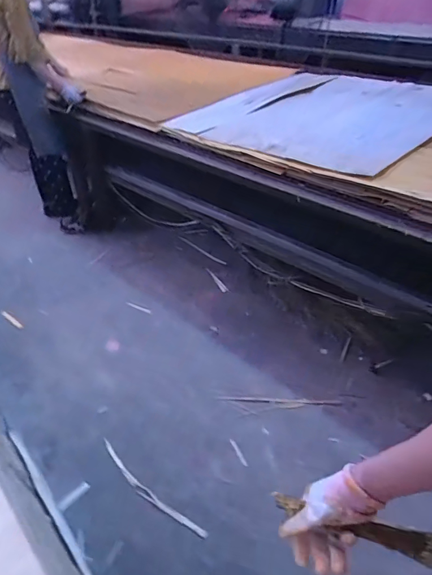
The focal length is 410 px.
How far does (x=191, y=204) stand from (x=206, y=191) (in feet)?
0.588

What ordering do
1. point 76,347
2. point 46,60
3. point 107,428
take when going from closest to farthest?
point 107,428 → point 76,347 → point 46,60

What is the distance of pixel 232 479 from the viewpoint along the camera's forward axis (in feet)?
4.572

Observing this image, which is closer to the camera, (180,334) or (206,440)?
(206,440)

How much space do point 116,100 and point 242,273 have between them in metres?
1.383

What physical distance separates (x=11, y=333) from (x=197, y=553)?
4.507 feet

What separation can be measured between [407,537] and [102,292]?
1.918m

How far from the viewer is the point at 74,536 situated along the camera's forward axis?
1.250 metres

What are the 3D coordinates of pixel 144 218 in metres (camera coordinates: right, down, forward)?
(-0.442, -0.425, 2.530)

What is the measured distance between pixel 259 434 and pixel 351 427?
337 millimetres

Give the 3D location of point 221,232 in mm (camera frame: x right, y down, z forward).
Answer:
(29, -269, 2017)

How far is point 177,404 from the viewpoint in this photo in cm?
168.3

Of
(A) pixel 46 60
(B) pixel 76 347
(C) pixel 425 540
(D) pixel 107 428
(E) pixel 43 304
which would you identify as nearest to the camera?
(C) pixel 425 540

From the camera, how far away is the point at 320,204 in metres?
1.468

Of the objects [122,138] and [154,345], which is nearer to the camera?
[154,345]

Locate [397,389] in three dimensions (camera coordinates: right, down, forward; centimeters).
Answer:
(72.3, 40.7, 163.2)

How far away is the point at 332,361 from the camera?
69.20 inches

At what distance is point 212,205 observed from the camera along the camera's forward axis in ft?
6.453

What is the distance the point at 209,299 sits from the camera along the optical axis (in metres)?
2.180

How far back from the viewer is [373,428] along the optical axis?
1503 millimetres

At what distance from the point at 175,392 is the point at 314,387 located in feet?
1.910

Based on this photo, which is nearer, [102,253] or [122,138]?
[122,138]

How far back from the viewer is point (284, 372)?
172.1 centimetres
